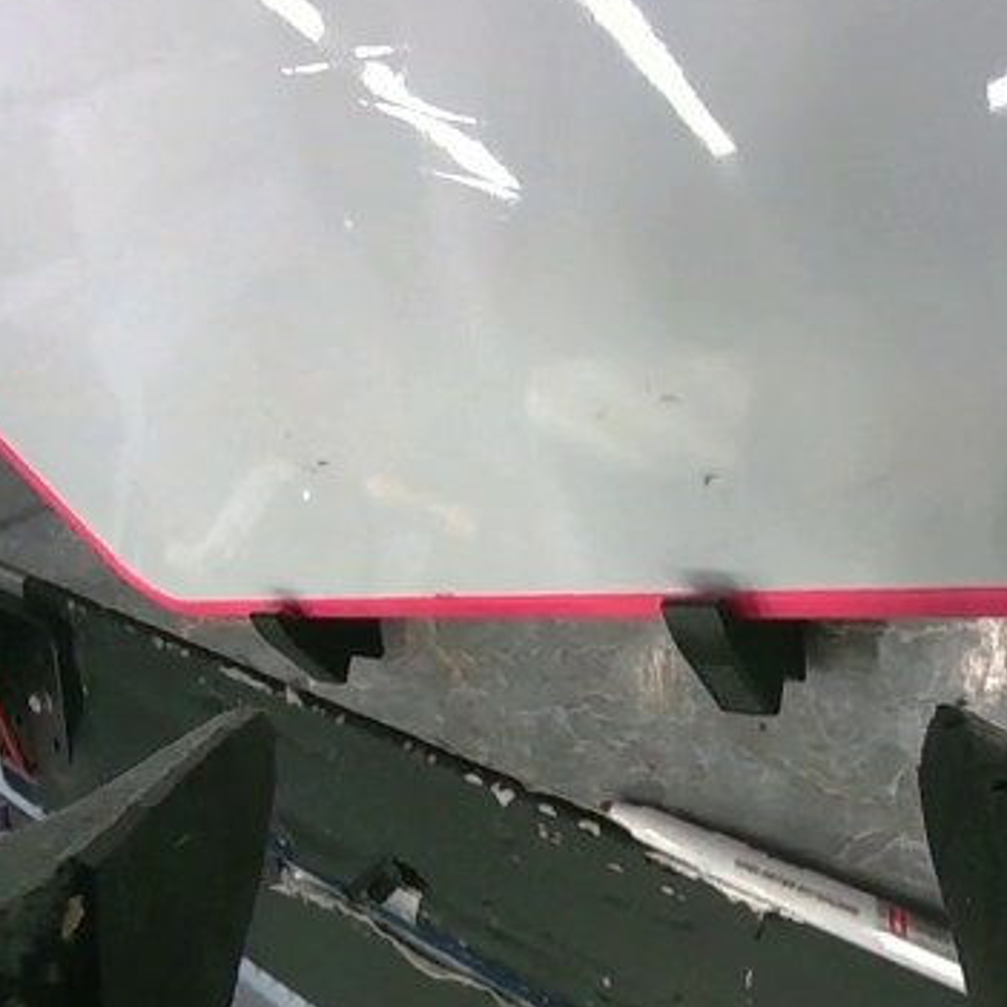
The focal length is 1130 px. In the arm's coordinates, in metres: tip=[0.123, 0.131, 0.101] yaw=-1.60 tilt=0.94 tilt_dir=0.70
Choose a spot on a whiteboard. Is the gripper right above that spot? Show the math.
Whiteboard: pixel (385, 262)
Going straight down, the gripper lands at: (918, 613)
Offset right in the picture ~ -0.063 m
Offset up in the picture ~ 0.064 m
Picture right, in the arm's axes = (cos(yaw), sin(yaw)) = (cos(-1.60), sin(-1.60)) = (-0.029, -1.000)
Picture up, in the arm's axes = (-sin(yaw), cos(yaw)) = (1.000, -0.029)
Move = offset right * picture right + offset up * picture up = -0.063 * (-0.029, -1.000) + 0.064 * (1.000, -0.029) = (0.066, 0.061) m
New position = tip + move = (0.123, 0.131) + (0.066, 0.061) = (0.189, 0.192) m
Distance to move = sqrt(0.066**2 + 0.061**2) = 0.090 m
Lined up (within 0.02 m)? 0.090 >= 0.02, so no
